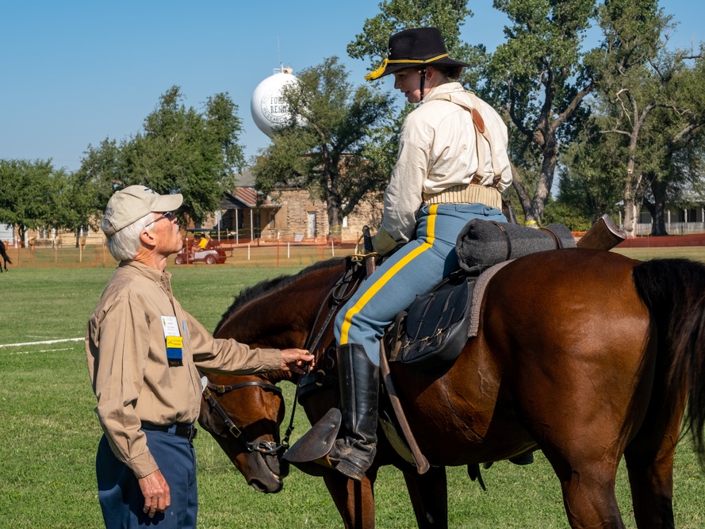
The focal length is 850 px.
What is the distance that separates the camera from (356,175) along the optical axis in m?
63.6

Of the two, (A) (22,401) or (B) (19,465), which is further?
(A) (22,401)

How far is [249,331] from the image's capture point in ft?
16.4

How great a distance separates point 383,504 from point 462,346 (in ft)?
8.14

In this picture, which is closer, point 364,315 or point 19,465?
point 364,315

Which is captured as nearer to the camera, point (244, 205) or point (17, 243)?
point (17, 243)

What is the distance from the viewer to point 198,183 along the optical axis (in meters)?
63.4

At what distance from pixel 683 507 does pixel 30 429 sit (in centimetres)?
559

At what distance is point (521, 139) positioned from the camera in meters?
60.1

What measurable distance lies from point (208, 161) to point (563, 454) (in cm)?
6413

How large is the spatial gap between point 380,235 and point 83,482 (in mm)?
3344

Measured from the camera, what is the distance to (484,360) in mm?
3607

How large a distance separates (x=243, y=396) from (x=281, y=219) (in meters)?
71.0

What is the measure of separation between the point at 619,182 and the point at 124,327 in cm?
5615

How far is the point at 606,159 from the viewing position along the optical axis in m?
56.6

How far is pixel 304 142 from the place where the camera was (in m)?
63.6

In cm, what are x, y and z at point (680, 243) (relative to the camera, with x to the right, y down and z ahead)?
(1618, -102, 4198)

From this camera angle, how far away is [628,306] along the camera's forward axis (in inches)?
132

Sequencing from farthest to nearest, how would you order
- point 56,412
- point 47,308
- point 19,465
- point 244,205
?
1. point 244,205
2. point 47,308
3. point 56,412
4. point 19,465

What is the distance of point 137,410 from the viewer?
11.0 feet

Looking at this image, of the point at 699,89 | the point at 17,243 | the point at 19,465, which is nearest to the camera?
the point at 19,465

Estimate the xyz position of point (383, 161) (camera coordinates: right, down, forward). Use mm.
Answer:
(1978, -6590, 54601)

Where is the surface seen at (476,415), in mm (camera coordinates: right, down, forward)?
(529, 645, 3649)
